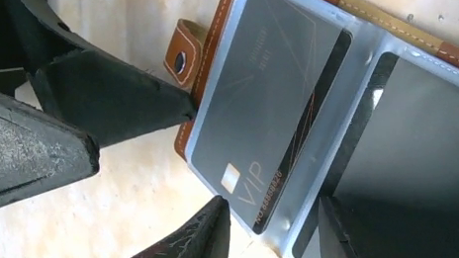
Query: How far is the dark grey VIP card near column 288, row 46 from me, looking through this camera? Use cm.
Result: 15.9
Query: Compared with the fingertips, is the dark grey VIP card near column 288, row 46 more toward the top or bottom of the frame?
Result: top
